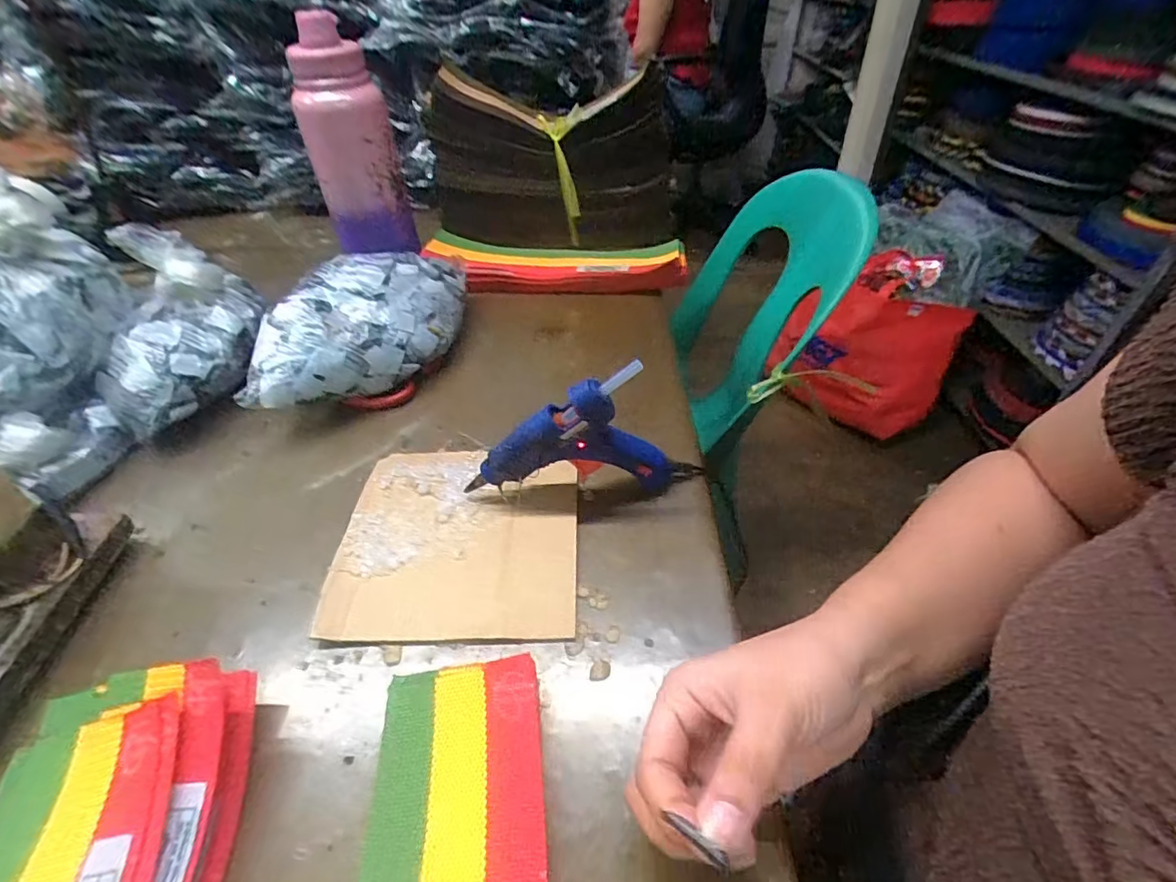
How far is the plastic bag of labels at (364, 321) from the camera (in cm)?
48.6
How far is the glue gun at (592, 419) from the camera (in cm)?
36.2
